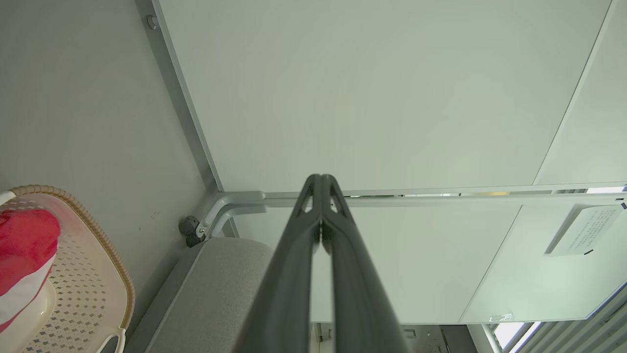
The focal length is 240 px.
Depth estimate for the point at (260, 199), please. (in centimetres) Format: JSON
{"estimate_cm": 91.7}
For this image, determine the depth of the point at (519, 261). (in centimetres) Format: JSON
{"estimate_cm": 103.5}
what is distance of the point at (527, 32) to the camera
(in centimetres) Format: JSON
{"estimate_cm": 57.6}
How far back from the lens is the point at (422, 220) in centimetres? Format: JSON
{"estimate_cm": 94.4}
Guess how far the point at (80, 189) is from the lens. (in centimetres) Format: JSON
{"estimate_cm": 46.5}
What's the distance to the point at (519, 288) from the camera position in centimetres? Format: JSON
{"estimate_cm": 114.3}
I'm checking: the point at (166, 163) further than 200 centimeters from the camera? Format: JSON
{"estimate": false}
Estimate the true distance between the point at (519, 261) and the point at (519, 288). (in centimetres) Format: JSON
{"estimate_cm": 23.7}
